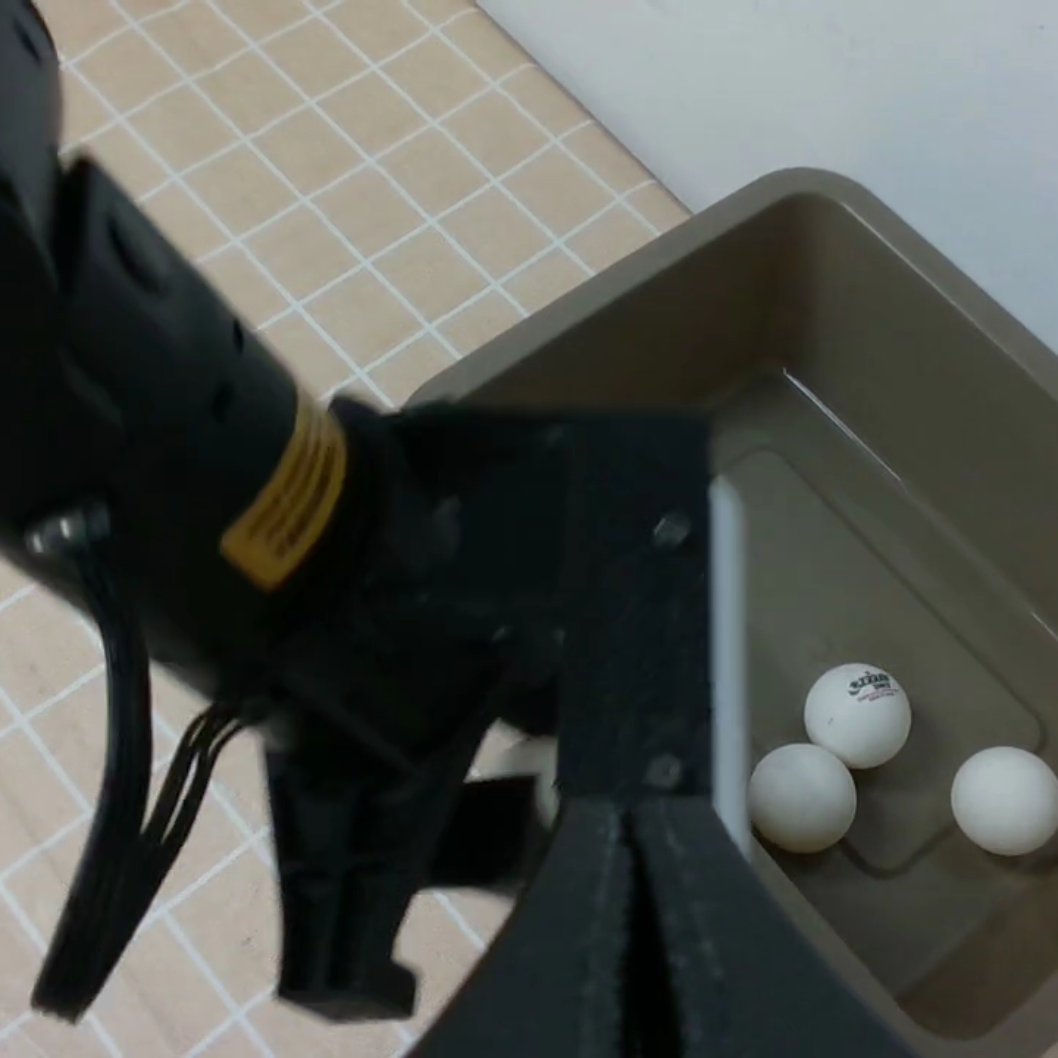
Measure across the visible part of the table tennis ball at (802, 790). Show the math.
True size: about 3.9 cm
Edge pixels: (802, 744), (802, 853)
Apparent size = 853 - 744 = 109 px
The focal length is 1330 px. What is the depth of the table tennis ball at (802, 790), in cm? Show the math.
Depth = focal length * true size / apparent size = 1330 * 3.9 / 109 = 47.6 cm
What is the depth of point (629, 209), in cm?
65.2
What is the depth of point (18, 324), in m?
0.164
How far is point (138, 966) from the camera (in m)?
0.480
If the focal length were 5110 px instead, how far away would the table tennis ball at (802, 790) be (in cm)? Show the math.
Depth = focal length * true size / apparent size = 5110 * 3.9 / 109 = 182.8 cm
